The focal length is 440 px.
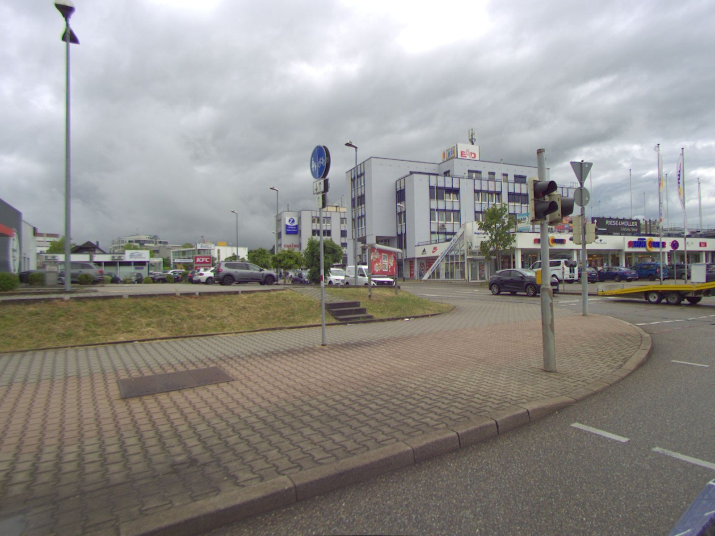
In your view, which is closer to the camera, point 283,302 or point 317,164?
point 317,164

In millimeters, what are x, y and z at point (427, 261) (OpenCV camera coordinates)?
(9468, -864, 59352)

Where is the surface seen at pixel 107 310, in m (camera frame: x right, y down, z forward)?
(-5.20, 0.85, 9.38)

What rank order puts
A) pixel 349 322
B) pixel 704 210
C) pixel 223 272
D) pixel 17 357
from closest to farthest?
pixel 17 357 < pixel 349 322 < pixel 223 272 < pixel 704 210

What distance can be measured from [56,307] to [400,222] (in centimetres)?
5603

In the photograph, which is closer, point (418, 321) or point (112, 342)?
point (112, 342)

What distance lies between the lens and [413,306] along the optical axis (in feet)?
43.5

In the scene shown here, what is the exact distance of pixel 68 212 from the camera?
41.3ft

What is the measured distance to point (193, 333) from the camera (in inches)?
355

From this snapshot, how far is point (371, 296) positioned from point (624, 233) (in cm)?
4406

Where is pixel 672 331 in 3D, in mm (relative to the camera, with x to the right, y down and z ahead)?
(7372, 1436, 10234)

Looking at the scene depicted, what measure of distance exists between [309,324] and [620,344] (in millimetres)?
6293

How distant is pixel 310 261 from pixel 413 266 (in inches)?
1472

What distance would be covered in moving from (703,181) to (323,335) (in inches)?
2653

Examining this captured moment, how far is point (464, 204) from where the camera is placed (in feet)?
202

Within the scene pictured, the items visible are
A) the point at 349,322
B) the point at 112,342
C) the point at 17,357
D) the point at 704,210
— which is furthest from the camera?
the point at 704,210

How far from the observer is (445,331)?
9.37 meters

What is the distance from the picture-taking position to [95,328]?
8.81 meters

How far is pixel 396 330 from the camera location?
31.1ft

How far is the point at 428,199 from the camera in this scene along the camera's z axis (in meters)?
59.3

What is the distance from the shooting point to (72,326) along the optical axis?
870 centimetres

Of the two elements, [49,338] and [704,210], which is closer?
[49,338]

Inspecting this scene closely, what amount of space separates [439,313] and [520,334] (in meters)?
4.06
